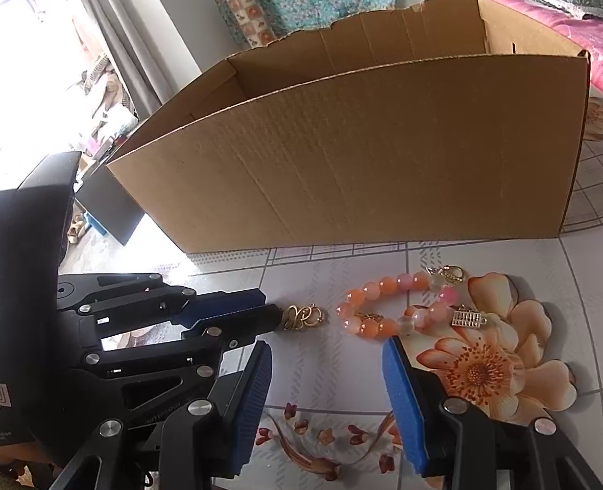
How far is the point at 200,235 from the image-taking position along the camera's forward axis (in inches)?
9.60

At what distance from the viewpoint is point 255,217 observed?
0.206 m

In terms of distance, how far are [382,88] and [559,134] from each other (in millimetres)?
81

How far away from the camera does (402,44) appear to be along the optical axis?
10.36 inches

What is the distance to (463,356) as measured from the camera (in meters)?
0.128

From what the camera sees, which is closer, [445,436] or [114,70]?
[445,436]

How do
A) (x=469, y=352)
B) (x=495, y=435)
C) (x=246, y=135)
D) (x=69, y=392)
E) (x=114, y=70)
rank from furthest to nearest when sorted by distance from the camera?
1. (x=114, y=70)
2. (x=246, y=135)
3. (x=469, y=352)
4. (x=69, y=392)
5. (x=495, y=435)

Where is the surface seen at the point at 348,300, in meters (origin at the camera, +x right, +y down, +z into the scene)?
(0.026, 0.030, 0.170)

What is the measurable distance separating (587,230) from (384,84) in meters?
0.150

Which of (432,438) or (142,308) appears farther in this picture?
(142,308)

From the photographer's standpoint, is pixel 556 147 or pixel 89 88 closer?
pixel 556 147

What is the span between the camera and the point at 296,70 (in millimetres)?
320

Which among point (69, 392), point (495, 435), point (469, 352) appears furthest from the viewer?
point (469, 352)

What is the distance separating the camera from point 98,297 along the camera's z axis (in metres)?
0.151

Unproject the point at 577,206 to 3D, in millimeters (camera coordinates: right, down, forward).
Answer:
(176, -30, 143)

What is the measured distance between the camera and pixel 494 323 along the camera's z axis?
0.131m

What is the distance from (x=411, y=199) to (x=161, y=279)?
0.154 meters

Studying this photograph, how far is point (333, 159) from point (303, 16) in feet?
6.902

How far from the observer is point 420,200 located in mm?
155

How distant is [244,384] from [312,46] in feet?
1.090

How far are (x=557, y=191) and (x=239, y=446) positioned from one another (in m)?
0.173

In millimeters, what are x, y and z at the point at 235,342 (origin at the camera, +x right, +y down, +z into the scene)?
(-35, 50, 155)

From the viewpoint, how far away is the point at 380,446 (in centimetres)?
11.7
